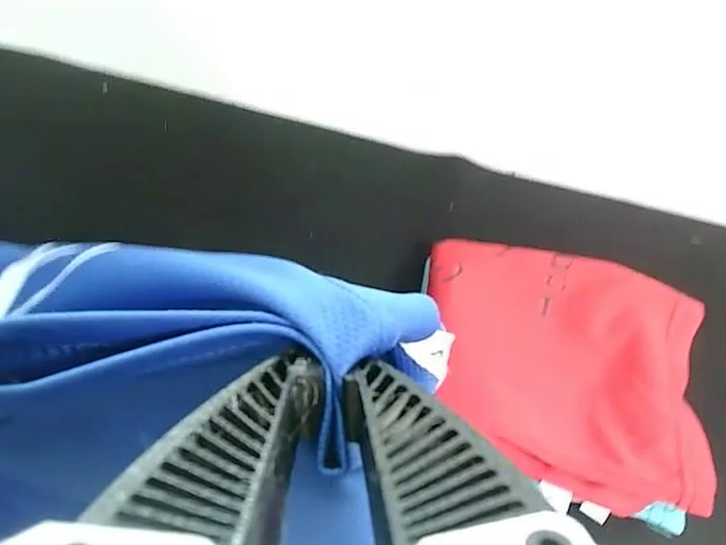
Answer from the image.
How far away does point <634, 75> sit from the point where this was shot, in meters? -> 0.436m
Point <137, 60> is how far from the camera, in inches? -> 19.2in
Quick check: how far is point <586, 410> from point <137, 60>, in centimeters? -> 41.9cm
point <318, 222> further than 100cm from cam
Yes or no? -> no
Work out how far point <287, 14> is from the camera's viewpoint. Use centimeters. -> 44.0cm
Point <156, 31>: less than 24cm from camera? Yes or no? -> no
